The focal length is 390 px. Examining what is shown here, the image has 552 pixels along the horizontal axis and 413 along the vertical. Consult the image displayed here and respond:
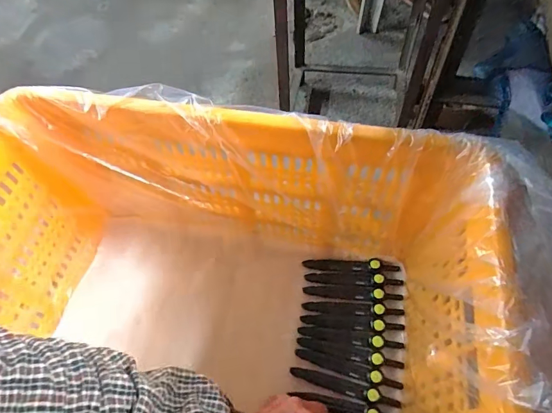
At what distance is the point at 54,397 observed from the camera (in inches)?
10.35

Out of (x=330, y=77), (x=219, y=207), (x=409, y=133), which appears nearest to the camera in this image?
(x=409, y=133)

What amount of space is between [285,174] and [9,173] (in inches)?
11.40

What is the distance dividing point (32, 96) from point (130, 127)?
109mm

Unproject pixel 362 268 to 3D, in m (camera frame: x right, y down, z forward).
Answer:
(0.121, 0.087, 0.552)

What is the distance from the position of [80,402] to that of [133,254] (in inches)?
12.25

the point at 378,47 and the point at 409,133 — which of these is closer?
the point at 409,133

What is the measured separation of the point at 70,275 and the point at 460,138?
1.648ft

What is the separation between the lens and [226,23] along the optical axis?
136.9 cm

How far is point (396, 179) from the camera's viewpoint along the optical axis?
0.402 meters

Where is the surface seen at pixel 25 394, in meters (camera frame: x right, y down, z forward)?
(-0.162, 0.121, 0.254)

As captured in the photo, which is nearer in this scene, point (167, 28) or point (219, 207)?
point (219, 207)

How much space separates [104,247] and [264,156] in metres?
0.310

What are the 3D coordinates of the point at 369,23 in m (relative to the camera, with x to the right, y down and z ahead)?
(0.300, -0.589, 1.263)

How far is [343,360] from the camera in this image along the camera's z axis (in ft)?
1.609

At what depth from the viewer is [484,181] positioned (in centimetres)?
33.4

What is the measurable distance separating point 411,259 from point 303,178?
16.9 centimetres

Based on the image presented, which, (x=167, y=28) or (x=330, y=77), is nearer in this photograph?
(x=330, y=77)

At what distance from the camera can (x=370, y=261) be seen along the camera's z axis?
552 millimetres

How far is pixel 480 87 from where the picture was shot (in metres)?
0.802

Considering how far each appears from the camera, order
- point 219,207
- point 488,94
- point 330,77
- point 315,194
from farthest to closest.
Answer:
point 330,77
point 488,94
point 219,207
point 315,194

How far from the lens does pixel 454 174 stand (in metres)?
0.377

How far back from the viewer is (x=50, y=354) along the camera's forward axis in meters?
0.291
